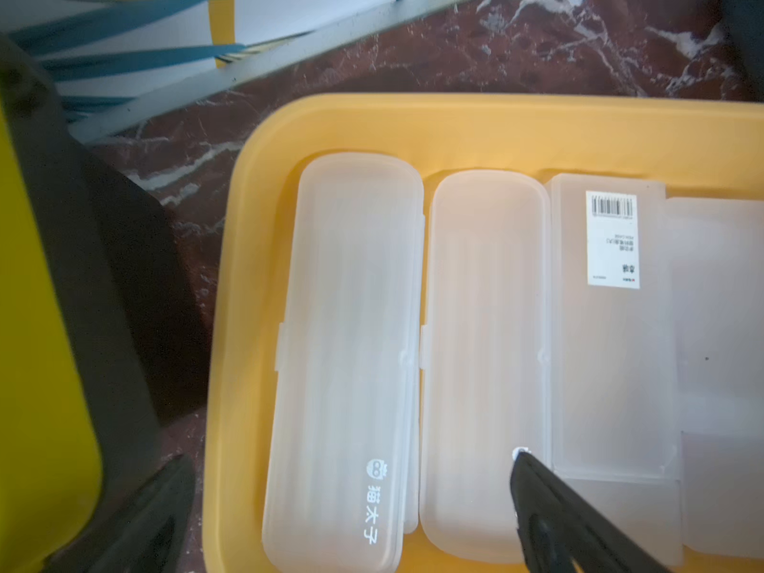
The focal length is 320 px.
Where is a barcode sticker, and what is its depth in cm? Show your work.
Location: (611, 209)
Edge pixels: (612, 193), (614, 286)
Size in the image = √((614 - 612)² + (286 - 193)²) = 93 px
Actual size ≈ 5.5 cm
Distance = focal length × actual size / size in the image = 320 × 5.5 / 93 = 18.9 cm
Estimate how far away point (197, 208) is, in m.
0.236
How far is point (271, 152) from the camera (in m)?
0.169
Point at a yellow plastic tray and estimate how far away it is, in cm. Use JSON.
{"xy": [722, 150], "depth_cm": 18.2}
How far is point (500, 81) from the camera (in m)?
0.246
